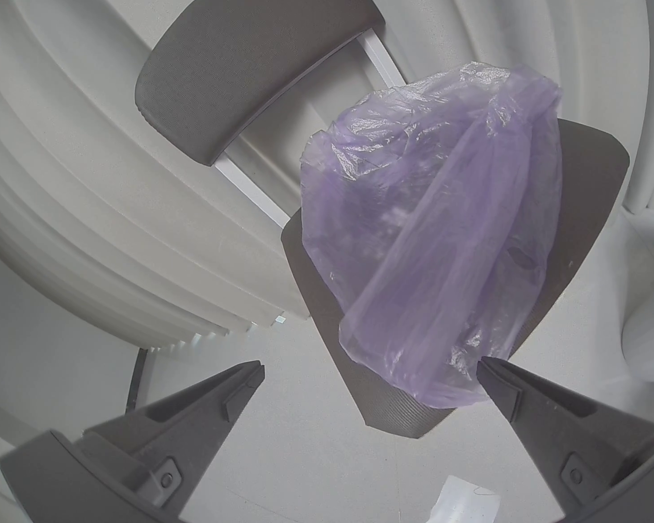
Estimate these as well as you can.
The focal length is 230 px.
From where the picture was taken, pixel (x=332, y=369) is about 716 millimeters away.
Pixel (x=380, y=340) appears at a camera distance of 126 millimeters.
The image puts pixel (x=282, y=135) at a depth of 421 millimeters.
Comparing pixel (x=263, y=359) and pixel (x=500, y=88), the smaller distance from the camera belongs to pixel (x=500, y=88).
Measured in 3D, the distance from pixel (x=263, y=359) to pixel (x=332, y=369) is 375 millimeters.
